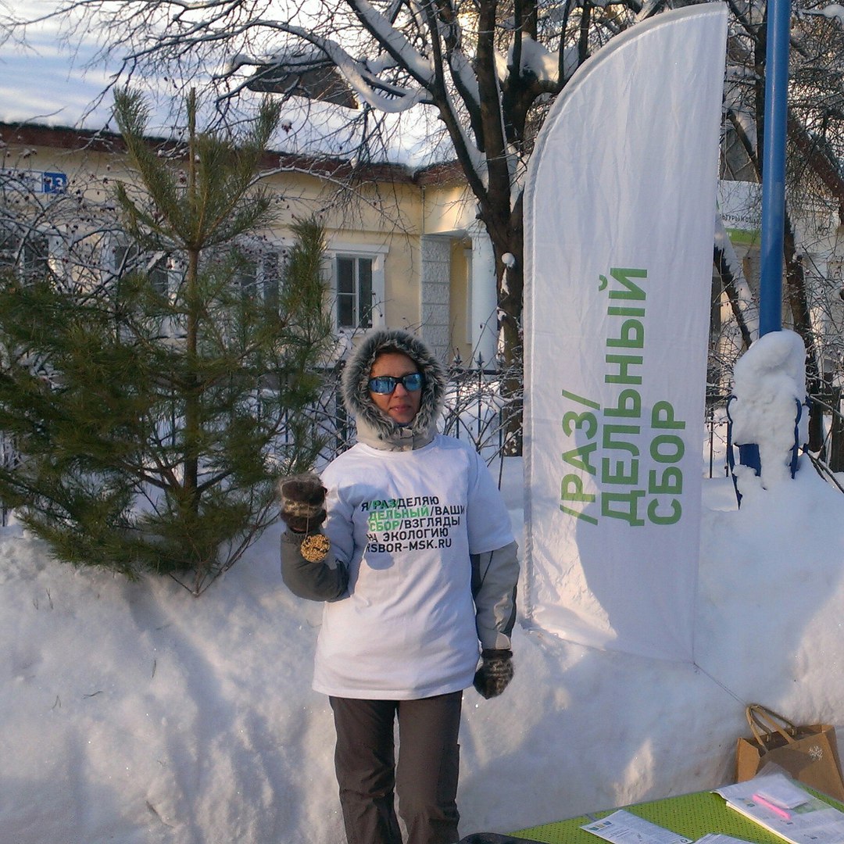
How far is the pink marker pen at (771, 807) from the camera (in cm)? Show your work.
Edge pixels: (752, 796), (791, 819)
True size across the line of sight ≈ 11.8 cm
Apparent size = √((791 - 752)² + (819 - 796)²) = 45 px
Focal length ≈ 910 px
Depth = focal length · true size / apparent size = 910 · 11.8 / 45 = 238.6 cm
